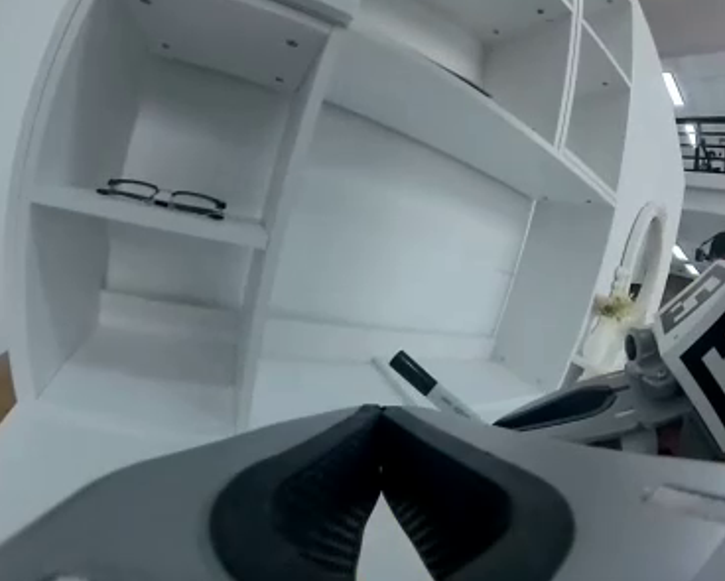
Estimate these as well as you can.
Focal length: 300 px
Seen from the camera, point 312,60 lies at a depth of 316 mm.
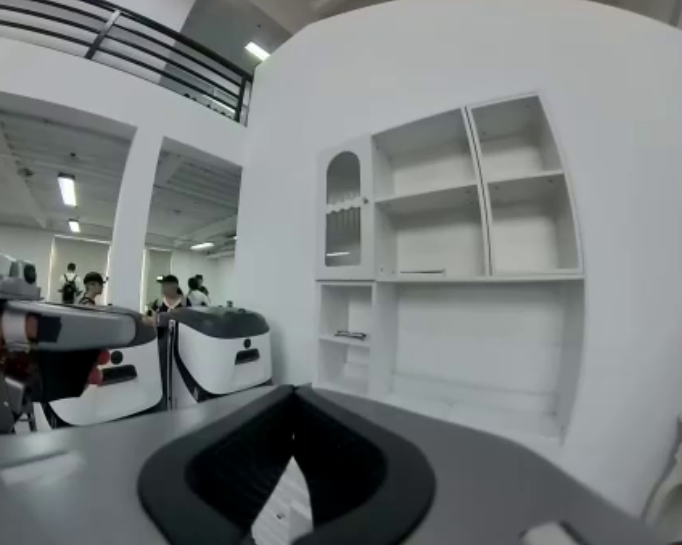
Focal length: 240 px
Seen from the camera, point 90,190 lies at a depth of 2323 mm.
